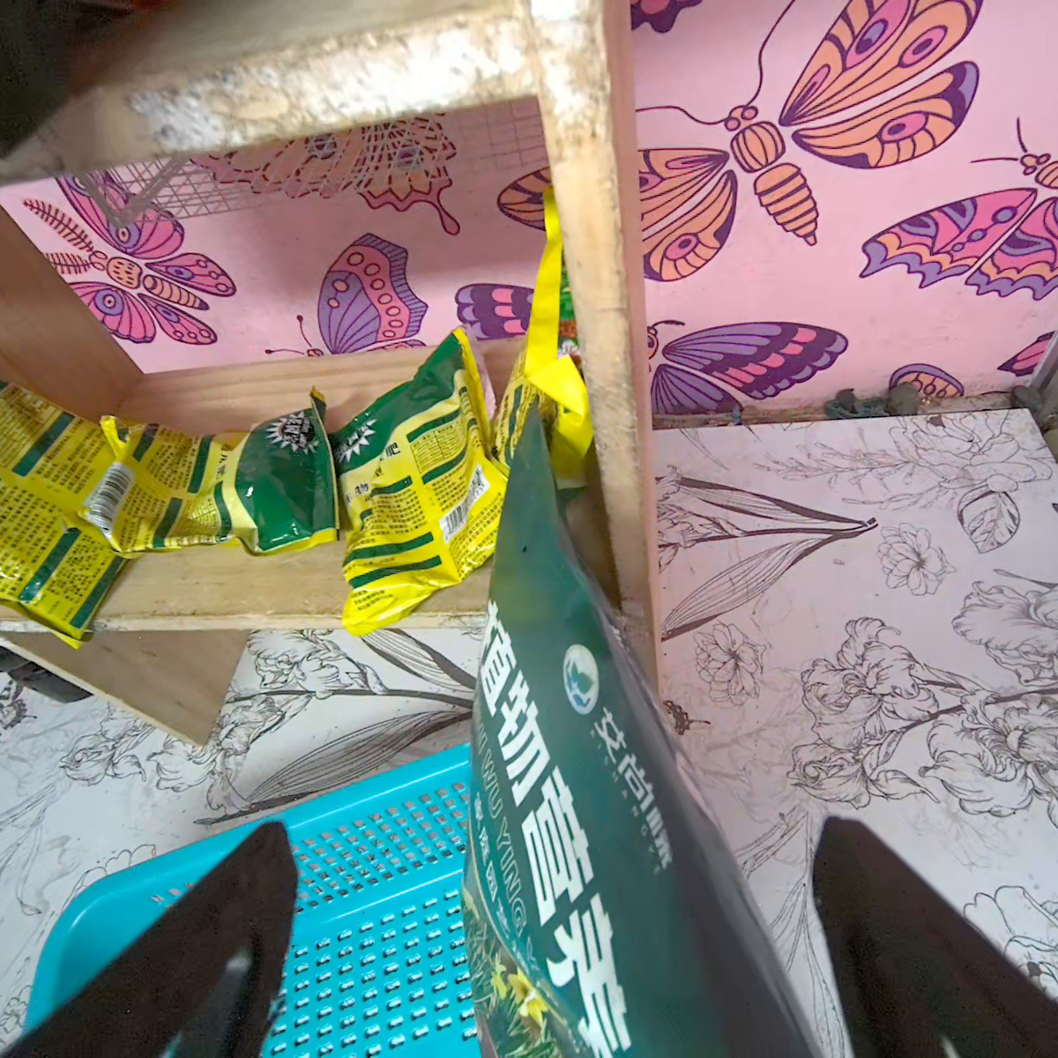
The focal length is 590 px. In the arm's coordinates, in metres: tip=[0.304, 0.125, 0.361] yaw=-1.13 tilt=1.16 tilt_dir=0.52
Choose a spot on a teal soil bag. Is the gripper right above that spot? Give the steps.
Teal soil bag: pixel (623, 957)
Going straight down, the gripper lands at: (613, 926)
Offset right in the image ≈ 0.002 m
Offset up in the image ≈ -0.005 m
Image right, in the arm's axes = (cos(yaw), sin(yaw)) = (cos(-1.13), sin(-1.13)) = (0.427, -0.904)
Image up, in the arm's axes = (-sin(yaw), cos(yaw)) = (0.904, 0.427)
Move = offset right × image right + offset up × image up = 0.002 × (0.427, -0.904) + (-0.005) × (0.904, 0.427) = (-0.004, -0.004) m
New position = tip + move = (0.304, 0.125) + (-0.004, -0.004) = (0.300, 0.121) m
Length of the move = √((-0.004)² + (-0.004)²) = 0.006 m
Lined up (within 0.02 m)? 0.006 < 0.02, so yes
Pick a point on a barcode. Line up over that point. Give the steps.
Barcode: pixel (453, 523)
Going straight down, the gripper lands at: (613, 926)
Offset right in the image ≈ -0.070 m
Offset up in the image ≈ 0.155 m
Image right, in the arm's axes = (cos(yaw), sin(yaw)) = (cos(-1.13), sin(-1.13)) = (0.427, -0.904)
Image up, in the arm's axes = (-sin(yaw), cos(yaw)) = (0.904, 0.427)
Move = offset right × image right + offset up × image up = -0.070 × (0.427, -0.904) + 0.155 × (0.904, 0.427) = (0.110, 0.129) m
New position = tip + move = (0.304, 0.125) + (0.110, 0.129) = (0.414, 0.254) m
Length of the move = √(0.110² + 0.129²) = 0.170 m
Lined up already (within 0.02 m)? 0.170 ≥ 0.02, so no
